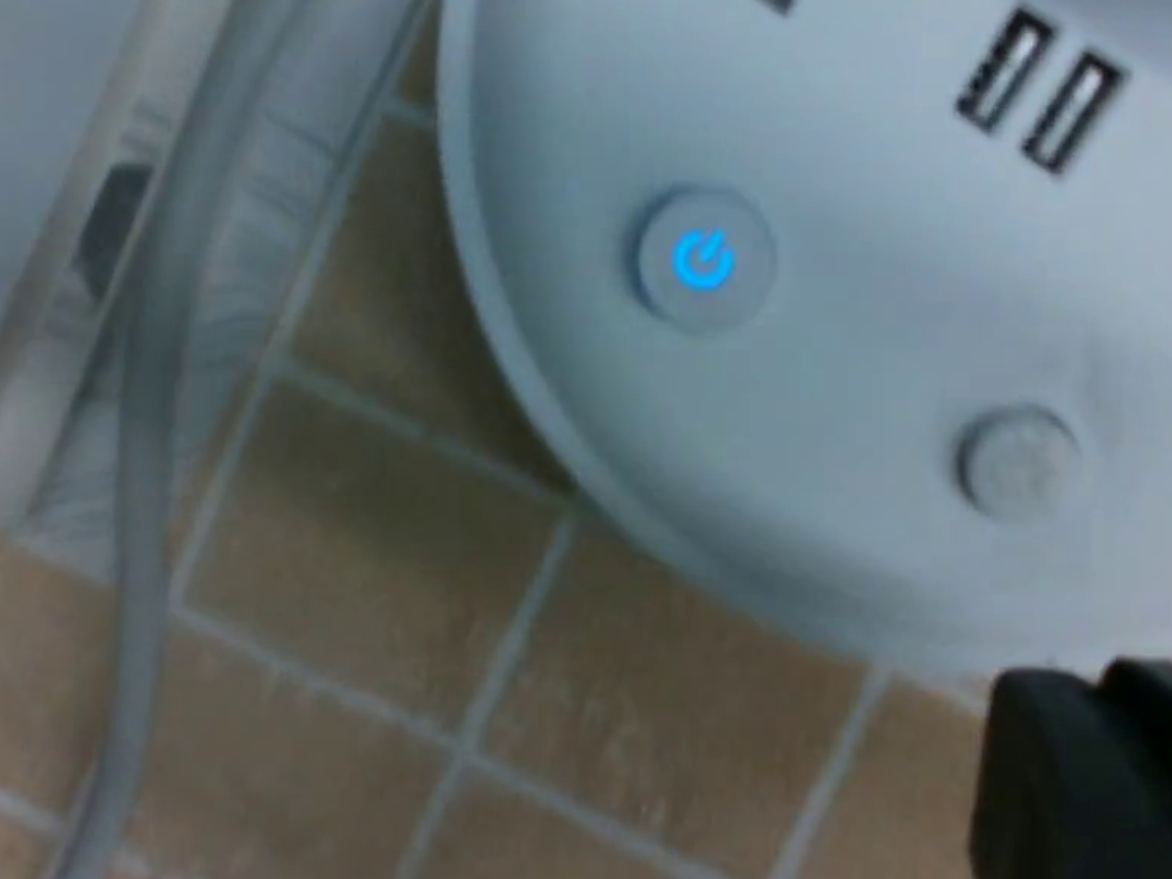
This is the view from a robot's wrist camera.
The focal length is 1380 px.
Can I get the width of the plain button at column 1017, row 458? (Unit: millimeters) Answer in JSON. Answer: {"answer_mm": 13}
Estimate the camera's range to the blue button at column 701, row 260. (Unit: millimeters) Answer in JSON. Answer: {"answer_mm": 152}
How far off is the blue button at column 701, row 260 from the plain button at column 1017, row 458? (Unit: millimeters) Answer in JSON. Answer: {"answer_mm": 41}
